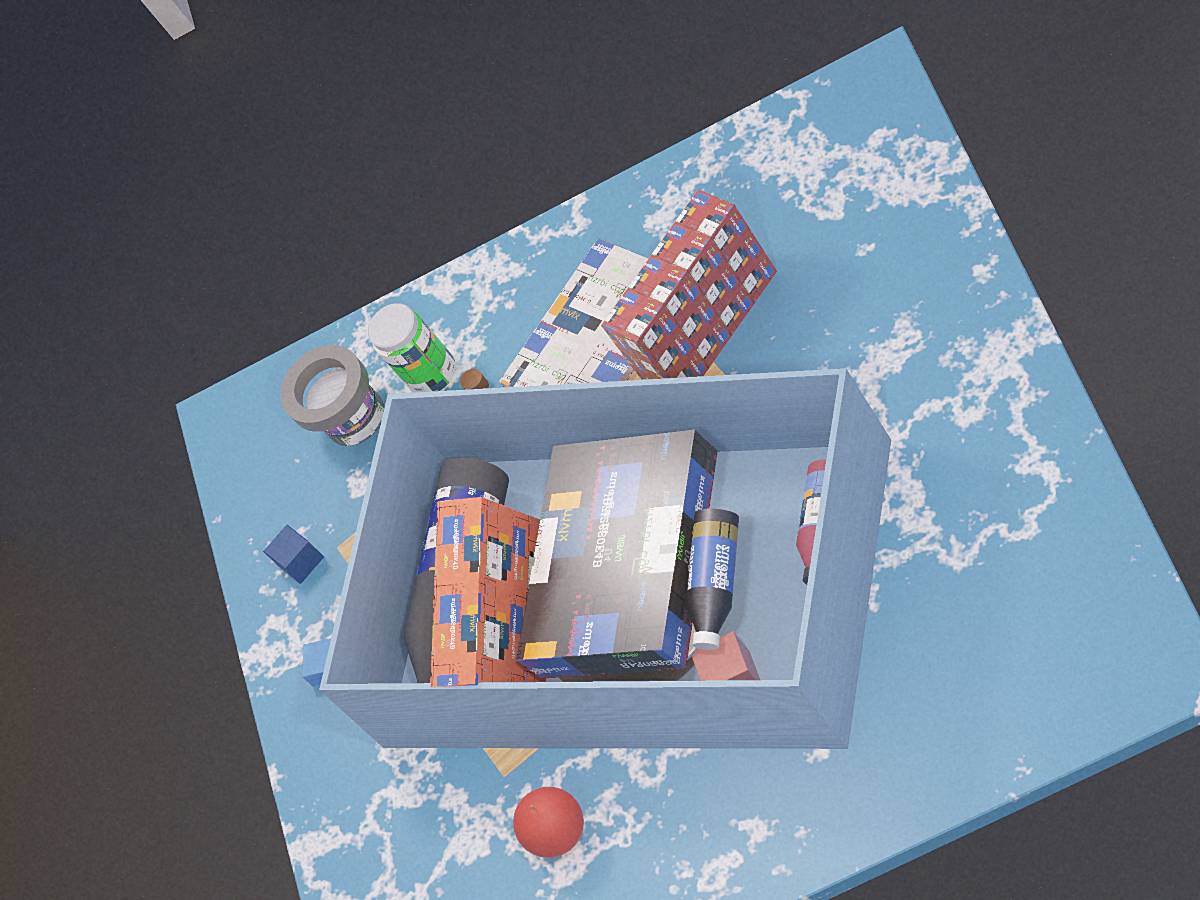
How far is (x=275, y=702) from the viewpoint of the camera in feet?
11.998

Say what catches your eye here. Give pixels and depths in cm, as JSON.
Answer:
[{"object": "cylinder", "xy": [473, 380], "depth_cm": 375.7}]

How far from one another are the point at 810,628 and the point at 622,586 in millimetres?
251

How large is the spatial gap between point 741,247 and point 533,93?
1.735 m

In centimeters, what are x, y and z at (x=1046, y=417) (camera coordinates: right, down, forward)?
(52.3, -3.8, 342.0)

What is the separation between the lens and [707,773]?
11.038 ft

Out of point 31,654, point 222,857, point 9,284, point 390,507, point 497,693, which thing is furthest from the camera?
point 9,284

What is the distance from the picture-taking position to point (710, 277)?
3.576m

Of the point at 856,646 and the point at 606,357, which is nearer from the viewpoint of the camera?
the point at 856,646

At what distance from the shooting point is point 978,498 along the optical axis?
3.403 m

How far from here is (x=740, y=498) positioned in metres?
3.529

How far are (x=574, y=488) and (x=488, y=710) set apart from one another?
28.3 centimetres

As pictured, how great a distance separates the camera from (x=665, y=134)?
200.62 inches

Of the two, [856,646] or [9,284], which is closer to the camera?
[856,646]

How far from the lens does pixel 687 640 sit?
10.951ft

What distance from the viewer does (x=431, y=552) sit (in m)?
3.562

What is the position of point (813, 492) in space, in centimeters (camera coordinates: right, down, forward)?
(25.0, 5.0, 342.3)

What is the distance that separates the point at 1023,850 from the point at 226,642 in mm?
1467
